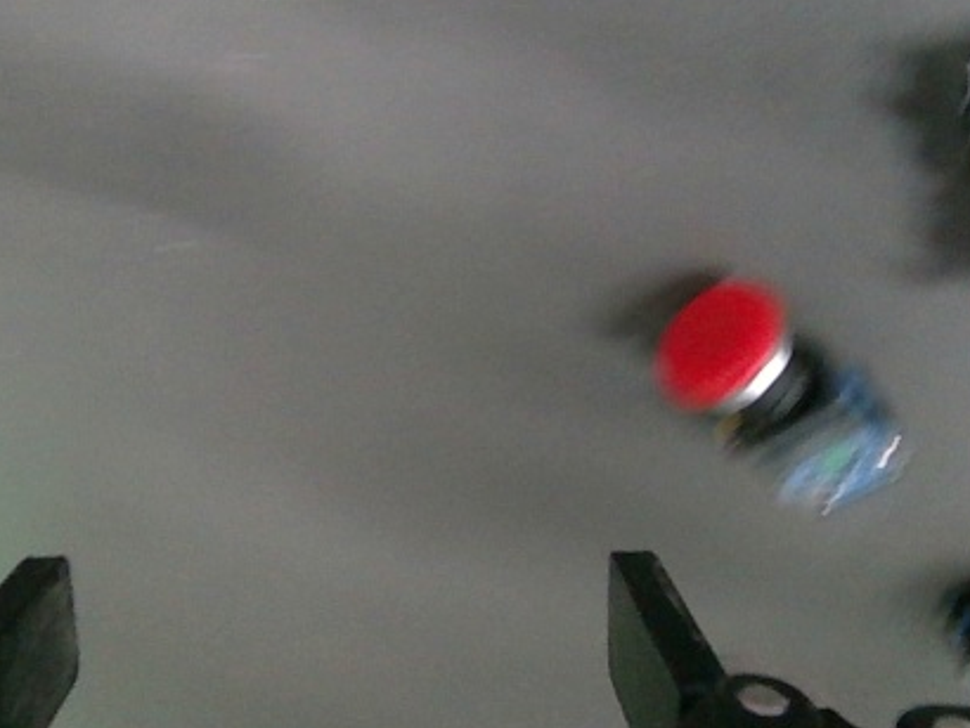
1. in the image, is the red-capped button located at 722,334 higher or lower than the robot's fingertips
In the image, the red-capped button located at 722,334 appears higher than the robot's fingertips.
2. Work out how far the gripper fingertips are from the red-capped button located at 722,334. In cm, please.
It measures 15.8 cm.
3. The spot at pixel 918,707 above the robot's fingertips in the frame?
No.
